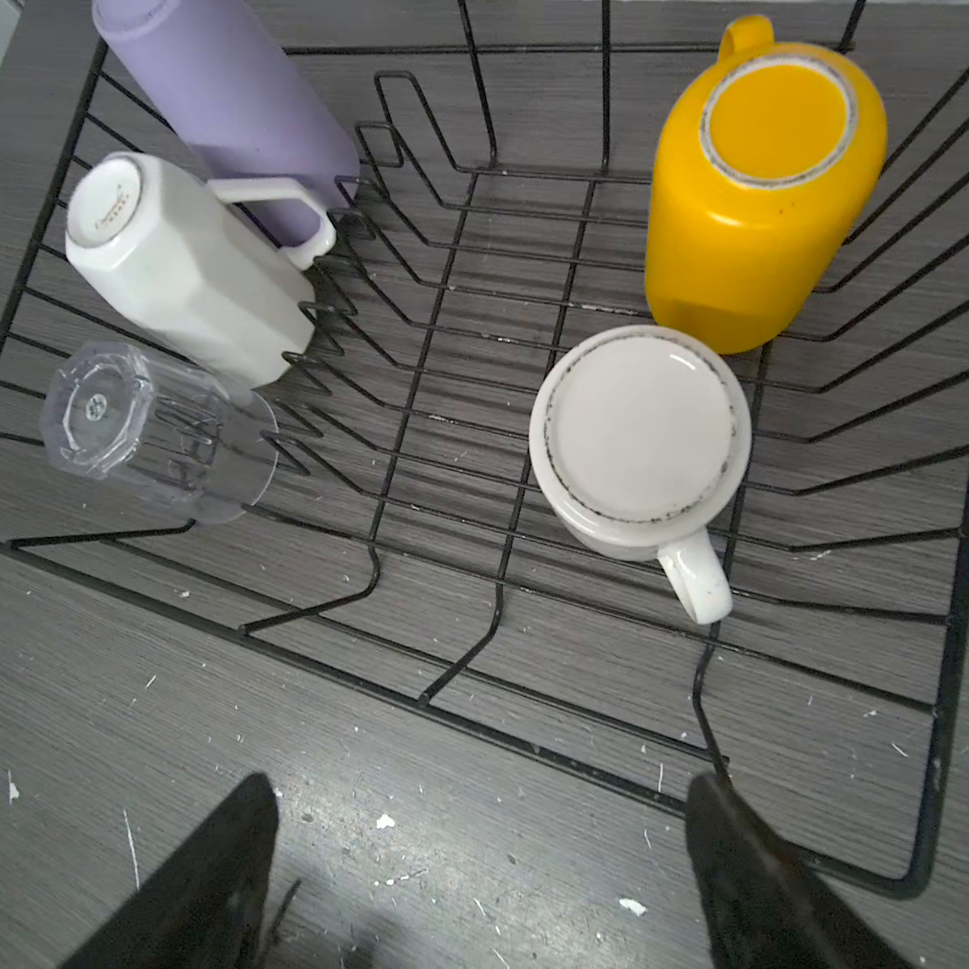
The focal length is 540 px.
- The plain white mug at (639, 418) remains still. In the picture, must the yellow mug at (769, 159) travel down or up to get to it?
= down
- Is rightward gripper motion going to take it away from the yellow mug at (769, 159)? Reply YES or NO.
= NO.
- Is the claw left of the plain white mug at (639, 418)? Reply YES or NO.
= YES.
